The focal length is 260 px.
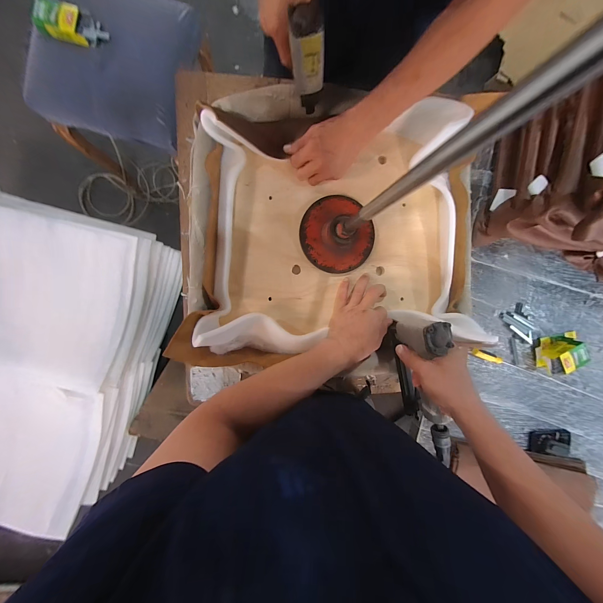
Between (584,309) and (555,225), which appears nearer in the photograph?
(555,225)

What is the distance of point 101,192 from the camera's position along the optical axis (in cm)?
139.7

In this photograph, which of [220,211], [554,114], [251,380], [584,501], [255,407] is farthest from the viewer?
[584,501]

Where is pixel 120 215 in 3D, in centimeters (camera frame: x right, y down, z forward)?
(-98.7, -47.0, 141.5)

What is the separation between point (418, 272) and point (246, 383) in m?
0.404

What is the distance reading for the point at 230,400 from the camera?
32.0 centimetres

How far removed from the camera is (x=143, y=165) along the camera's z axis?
1.405 metres

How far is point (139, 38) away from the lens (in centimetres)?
78.6

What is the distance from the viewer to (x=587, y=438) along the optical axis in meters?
1.001

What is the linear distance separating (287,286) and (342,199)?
0.200 metres

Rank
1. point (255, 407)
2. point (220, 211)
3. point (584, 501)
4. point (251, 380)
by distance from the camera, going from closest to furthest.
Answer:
1. point (255, 407)
2. point (251, 380)
3. point (220, 211)
4. point (584, 501)

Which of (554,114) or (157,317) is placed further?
(157,317)

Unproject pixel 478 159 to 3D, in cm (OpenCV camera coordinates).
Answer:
(64.9, -52.0, 95.2)

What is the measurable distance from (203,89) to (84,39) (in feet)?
1.981

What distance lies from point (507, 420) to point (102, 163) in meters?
1.921

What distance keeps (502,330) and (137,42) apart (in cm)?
152.0

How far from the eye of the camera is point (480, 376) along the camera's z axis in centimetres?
95.1

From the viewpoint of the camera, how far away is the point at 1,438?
95.7 centimetres

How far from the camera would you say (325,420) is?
300mm

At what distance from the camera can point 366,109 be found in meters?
0.400

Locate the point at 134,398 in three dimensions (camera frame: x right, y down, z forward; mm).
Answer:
(-801, 465, 1244)

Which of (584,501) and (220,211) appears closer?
(220,211)

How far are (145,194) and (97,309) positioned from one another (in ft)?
2.545
